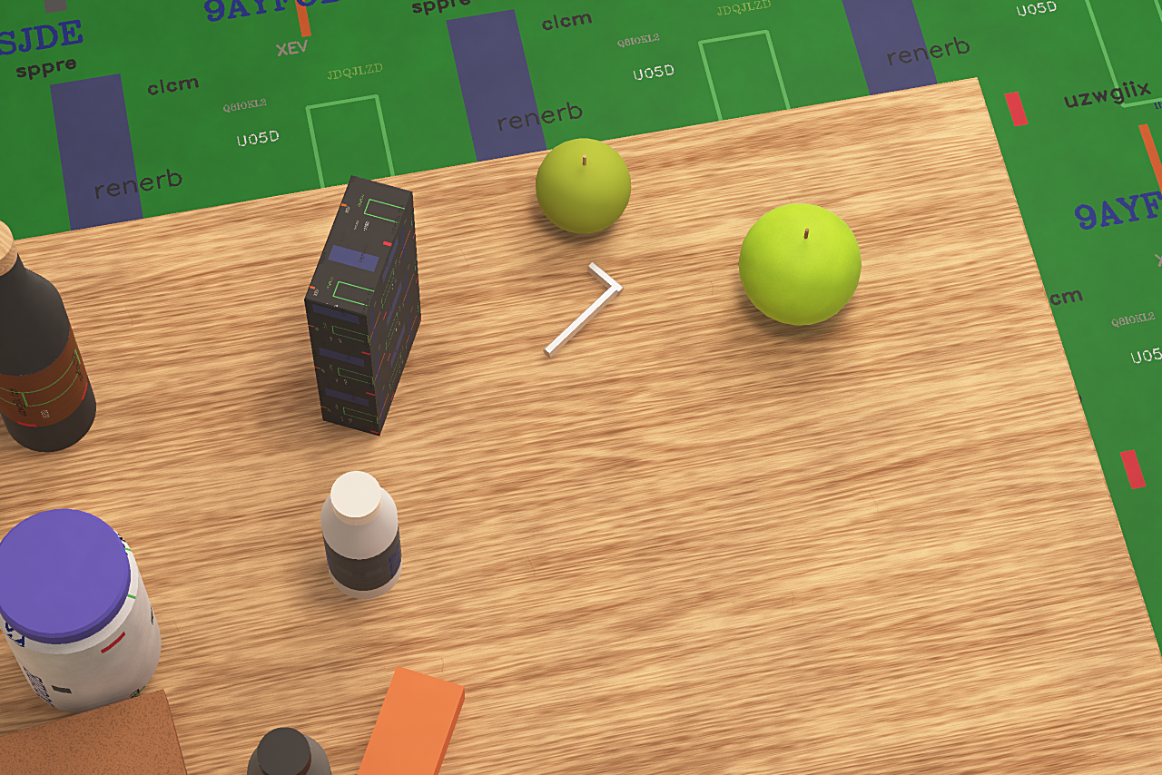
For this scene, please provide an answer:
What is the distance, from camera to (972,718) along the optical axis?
5.385ft

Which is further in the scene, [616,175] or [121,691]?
[616,175]

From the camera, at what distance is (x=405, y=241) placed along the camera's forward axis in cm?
161.5

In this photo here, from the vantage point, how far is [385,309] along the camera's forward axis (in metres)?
1.611

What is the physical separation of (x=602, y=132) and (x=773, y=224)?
858 mm

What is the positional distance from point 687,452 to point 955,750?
25.7 centimetres

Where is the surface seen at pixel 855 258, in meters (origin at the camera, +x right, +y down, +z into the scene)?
(0.178, -0.084, 1.713)

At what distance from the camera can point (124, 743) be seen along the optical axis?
1595 mm

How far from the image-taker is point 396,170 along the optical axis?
2.525 metres

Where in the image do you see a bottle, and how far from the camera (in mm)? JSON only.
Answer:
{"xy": [361, 536], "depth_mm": 1585}

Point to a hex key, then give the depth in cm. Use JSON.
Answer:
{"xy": [588, 311], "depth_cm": 174.8}

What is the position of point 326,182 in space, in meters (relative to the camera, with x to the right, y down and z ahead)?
(-0.243, -0.195, 2.517)

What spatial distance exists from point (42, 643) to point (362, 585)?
21.5cm

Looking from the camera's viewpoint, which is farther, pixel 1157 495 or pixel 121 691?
pixel 1157 495

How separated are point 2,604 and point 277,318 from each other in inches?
12.55

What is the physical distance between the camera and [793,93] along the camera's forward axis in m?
2.572

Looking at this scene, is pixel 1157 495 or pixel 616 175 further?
pixel 1157 495

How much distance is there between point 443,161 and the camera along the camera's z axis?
99.62 inches

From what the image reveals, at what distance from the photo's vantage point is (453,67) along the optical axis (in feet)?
8.450
